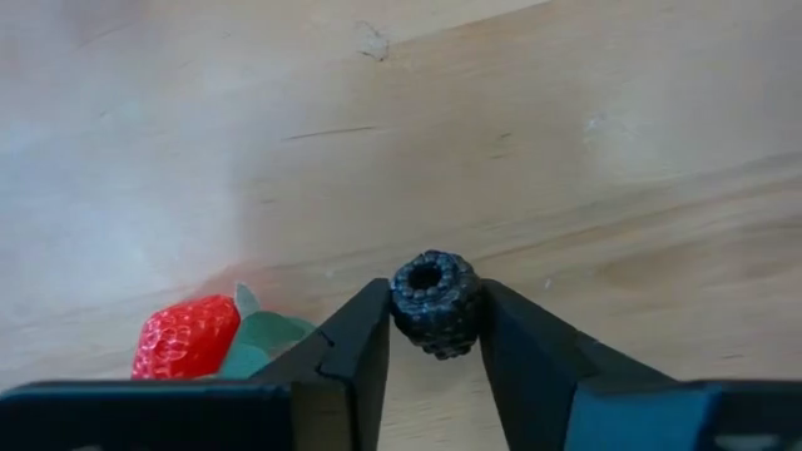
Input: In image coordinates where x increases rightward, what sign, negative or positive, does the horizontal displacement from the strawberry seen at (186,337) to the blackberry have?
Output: positive
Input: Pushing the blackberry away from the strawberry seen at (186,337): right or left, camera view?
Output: right
